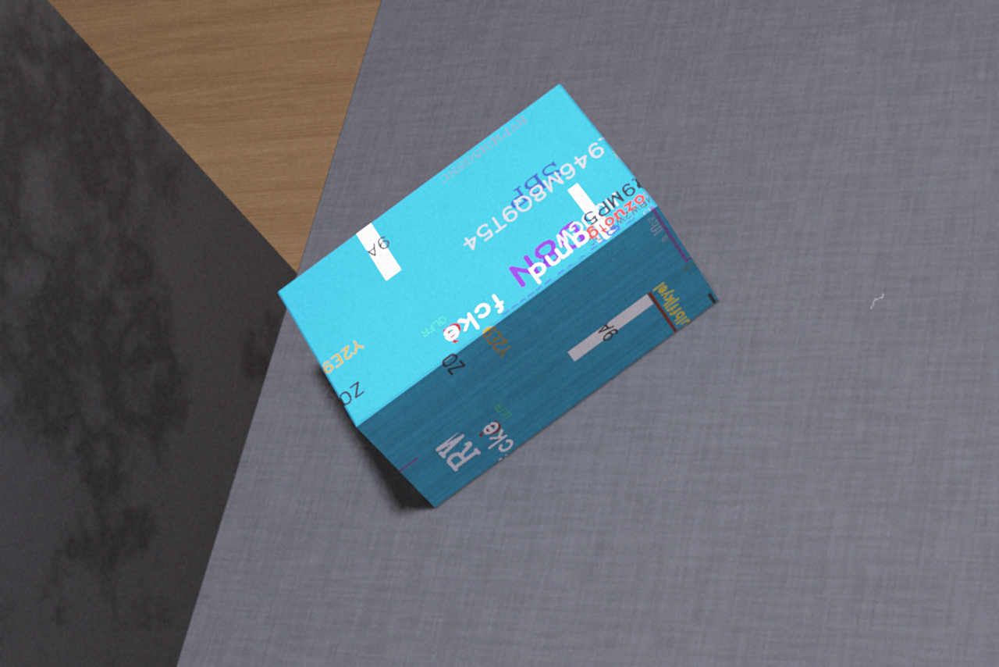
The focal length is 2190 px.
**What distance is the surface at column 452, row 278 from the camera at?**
I'd estimate 80 centimeters.

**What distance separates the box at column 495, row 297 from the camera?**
It's 79 centimeters away.

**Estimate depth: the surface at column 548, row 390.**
Maybe 82 centimeters.

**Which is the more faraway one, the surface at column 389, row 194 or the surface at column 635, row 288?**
I'd go with the surface at column 389, row 194.

